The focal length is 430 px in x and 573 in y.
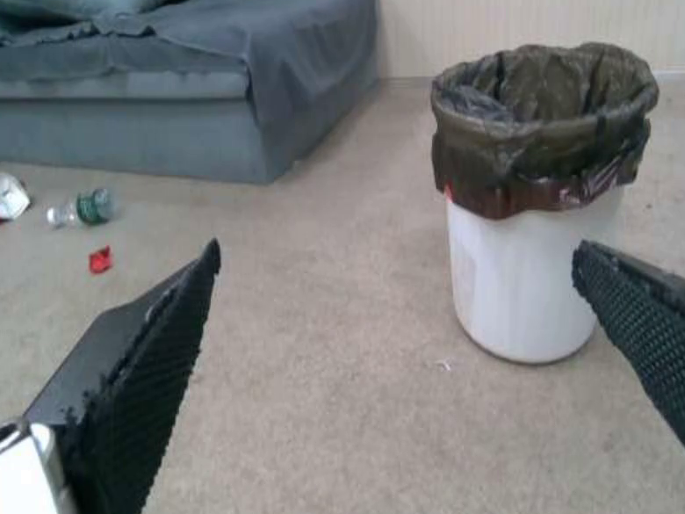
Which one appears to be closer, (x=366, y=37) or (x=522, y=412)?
(x=522, y=412)

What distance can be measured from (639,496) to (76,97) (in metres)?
1.413

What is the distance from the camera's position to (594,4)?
1304mm

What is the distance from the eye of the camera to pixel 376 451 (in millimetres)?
471

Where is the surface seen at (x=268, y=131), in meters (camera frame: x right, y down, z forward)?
(-0.177, -0.226, 1.043)

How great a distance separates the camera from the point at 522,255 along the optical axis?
0.473m

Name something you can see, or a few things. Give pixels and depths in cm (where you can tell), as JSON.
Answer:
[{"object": "red scrap", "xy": [99, 257], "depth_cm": 89.2}, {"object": "clear bottle", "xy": [82, 207]}, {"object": "white trash bin", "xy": [534, 202], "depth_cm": 44.4}]

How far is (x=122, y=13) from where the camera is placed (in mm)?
1353

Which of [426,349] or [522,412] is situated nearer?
[522,412]

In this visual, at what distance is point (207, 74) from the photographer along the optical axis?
1.000m

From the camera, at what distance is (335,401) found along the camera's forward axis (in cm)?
53.3

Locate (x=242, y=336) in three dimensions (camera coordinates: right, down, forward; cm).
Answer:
(-14.8, 9.0, 65.5)

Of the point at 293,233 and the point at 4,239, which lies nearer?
the point at 293,233

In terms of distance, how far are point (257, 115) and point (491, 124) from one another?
0.658 metres

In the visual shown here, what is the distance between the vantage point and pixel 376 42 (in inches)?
63.10

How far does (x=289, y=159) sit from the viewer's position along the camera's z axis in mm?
1151

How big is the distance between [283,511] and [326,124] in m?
1.009

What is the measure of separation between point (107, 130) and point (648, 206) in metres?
1.345
